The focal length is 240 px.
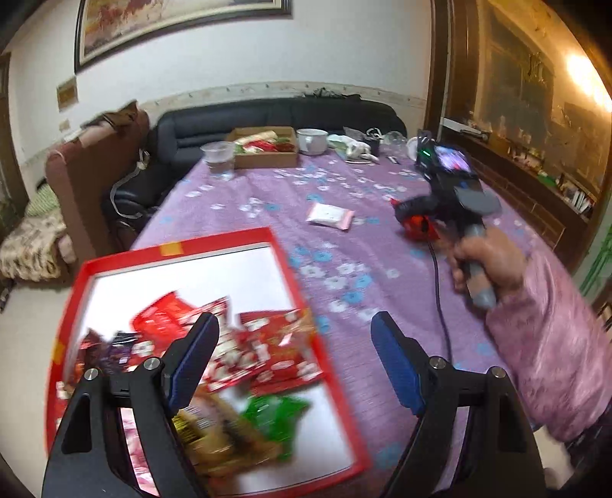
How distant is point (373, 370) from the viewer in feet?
0.590

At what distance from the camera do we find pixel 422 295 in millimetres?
247

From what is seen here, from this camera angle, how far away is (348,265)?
11.25 inches

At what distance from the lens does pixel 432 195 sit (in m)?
0.228

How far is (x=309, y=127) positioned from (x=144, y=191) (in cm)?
109.3

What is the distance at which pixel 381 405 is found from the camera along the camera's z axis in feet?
0.500

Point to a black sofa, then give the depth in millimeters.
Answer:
(275, 115), 1363 millimeters

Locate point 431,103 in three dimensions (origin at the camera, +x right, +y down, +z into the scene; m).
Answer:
(1.044, -1.125, 1.307)

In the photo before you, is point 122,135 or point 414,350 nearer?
point 414,350

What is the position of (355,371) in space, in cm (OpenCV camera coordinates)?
(5.2, 10.3, 18.0)

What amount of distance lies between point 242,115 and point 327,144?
1024 mm

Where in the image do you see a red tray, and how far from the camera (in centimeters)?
[291, 276], 22.1 centimeters

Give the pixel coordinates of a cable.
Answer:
[439, 307]

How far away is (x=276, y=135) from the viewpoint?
0.699 metres

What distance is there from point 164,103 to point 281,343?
1953 millimetres

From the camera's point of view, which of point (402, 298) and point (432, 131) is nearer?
point (402, 298)

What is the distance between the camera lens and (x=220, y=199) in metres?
0.403

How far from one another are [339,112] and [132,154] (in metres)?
1.420

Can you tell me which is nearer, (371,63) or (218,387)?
(218,387)

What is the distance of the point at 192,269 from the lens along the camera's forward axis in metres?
0.259
